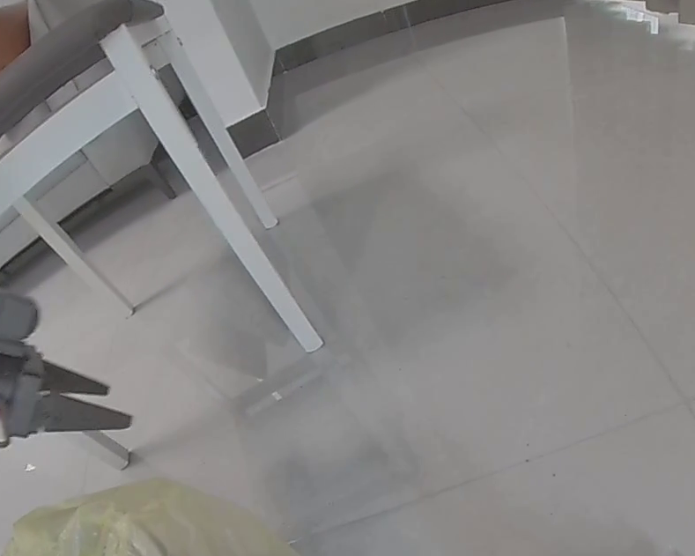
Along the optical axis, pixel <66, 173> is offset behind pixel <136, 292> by 19 centimetres.
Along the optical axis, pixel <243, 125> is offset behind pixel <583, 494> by 89 centimetres.
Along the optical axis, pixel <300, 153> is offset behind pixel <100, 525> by 91 centimetres.
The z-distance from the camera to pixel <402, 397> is 50 centimetres.
